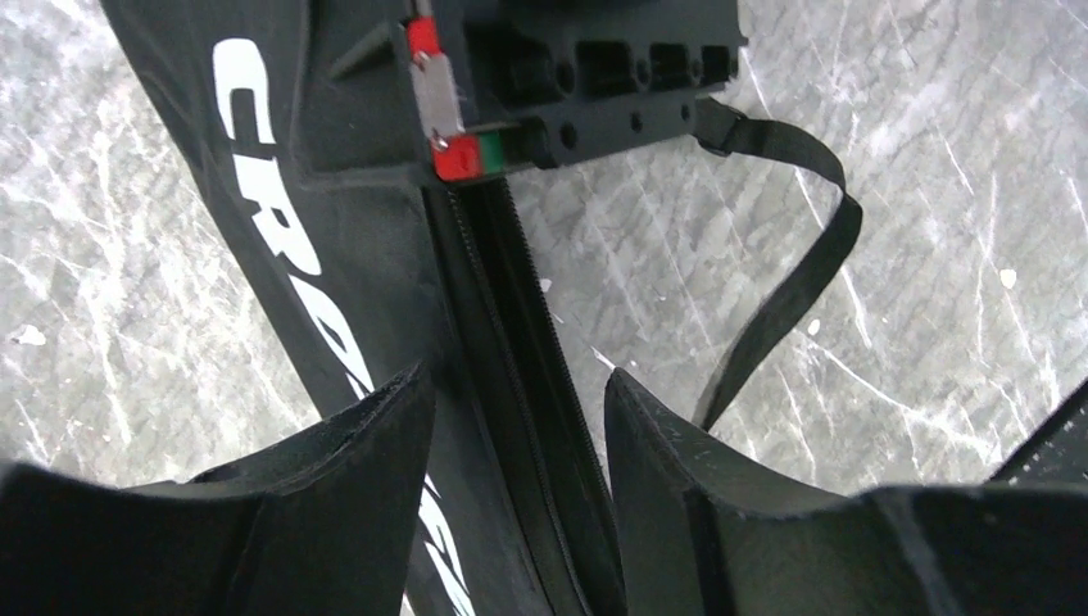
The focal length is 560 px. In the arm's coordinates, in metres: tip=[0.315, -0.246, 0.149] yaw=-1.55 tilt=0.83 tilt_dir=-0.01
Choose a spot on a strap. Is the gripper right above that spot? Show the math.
Strap: pixel (730, 134)
Going straight down, the gripper lands at: (522, 330)
Gap right in the image ≈ 0.102 m
Gap up in the image ≈ 0.100 m
Image right, in the arm's axes = (cos(yaw), sin(yaw)) = (cos(-1.55), sin(-1.55)) = (0.021, -1.000)
Image up, in the arm's axes = (-sin(yaw), cos(yaw)) = (1.000, 0.021)
Move = gap right × image right + gap up × image up = 0.102 × (0.021, -1.000) + 0.100 × (1.000, 0.021) = (0.102, -0.100) m
New position = tip + move = (0.315, -0.246) + (0.102, -0.100) = (0.417, -0.346) m
Distance to move = √(0.102² + (-0.100)²) = 0.143 m
Lined up (within 0.02 m)? 0.143 ≥ 0.02, so no
